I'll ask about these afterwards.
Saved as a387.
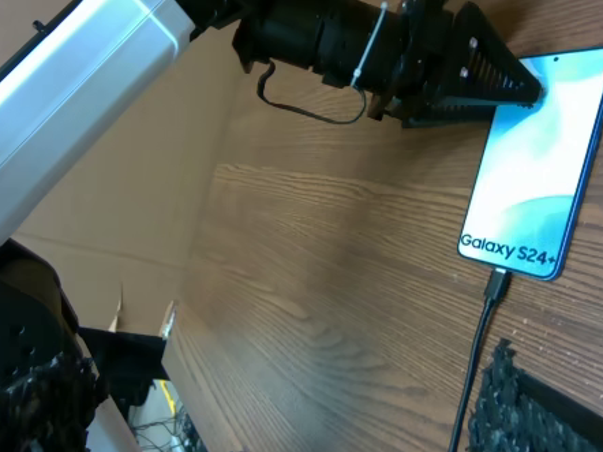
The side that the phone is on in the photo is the right.
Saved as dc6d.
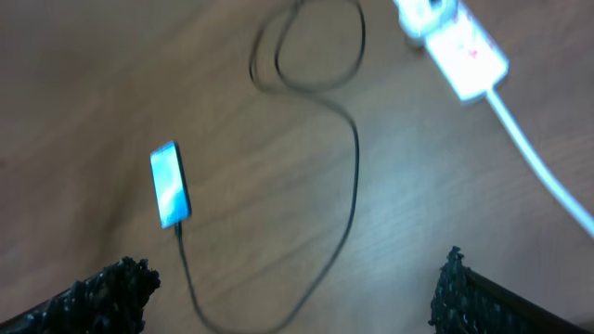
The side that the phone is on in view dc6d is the left.
